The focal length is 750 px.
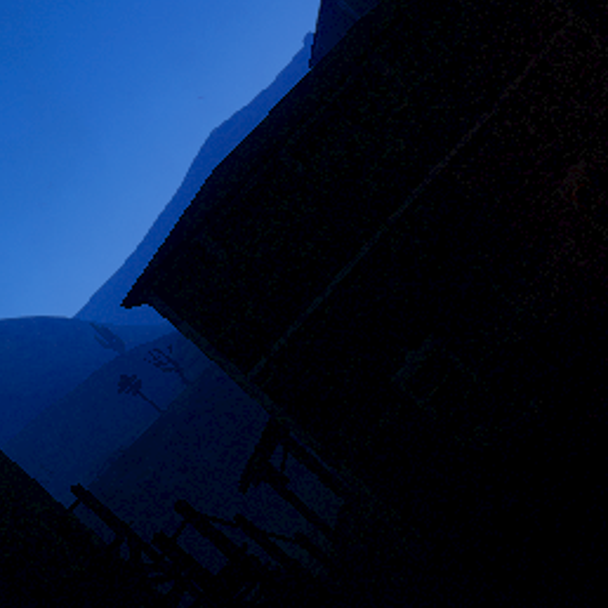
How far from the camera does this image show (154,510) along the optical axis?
36068 millimetres

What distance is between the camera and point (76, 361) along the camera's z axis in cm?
8647

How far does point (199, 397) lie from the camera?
44.7 metres

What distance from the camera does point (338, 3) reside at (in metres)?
30.7

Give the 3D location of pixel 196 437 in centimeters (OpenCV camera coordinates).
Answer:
(-494, 628, 4018)

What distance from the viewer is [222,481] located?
121ft

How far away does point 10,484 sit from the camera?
17956mm

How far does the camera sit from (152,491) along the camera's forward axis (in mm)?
37233

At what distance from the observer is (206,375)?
154 feet

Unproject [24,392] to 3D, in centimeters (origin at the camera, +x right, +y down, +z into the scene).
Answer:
(-2563, 765, 7953)

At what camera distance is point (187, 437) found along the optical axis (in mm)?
40598
